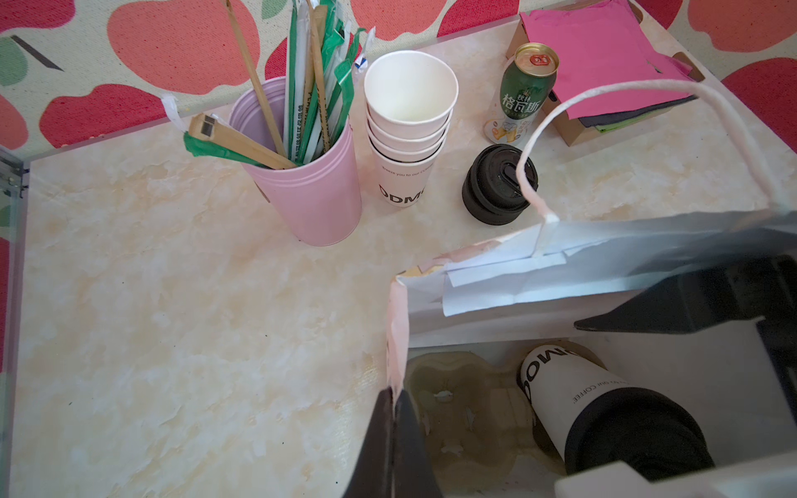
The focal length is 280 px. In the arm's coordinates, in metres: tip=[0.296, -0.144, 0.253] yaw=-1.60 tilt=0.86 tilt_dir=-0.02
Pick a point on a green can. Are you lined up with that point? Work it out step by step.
Green can: at (529, 75)
Going straight down, the gripper lands at: (390, 378)
Error right in the image ≈ 0.168 m
Error up in the image ≈ 0.312 m
Image right, in the arm's axes = (cos(yaw), sin(yaw)) = (cos(-1.60), sin(-1.60)) = (-0.029, -1.000)
Image up, in the arm's axes = (-sin(yaw), cos(yaw)) = (1.000, -0.029)
Move = error right × image right + error up × image up = 0.168 × (-0.029, -1.000) + 0.312 × (1.000, -0.029) = (0.307, -0.177) m
New position = tip + move = (0.296, -0.144) + (0.307, -0.177) = (0.603, -0.321) m
Length of the move = √(0.307² + (-0.177)²) = 0.354 m
Lined up (within 0.02 m)? 0.354 ≥ 0.02, so no
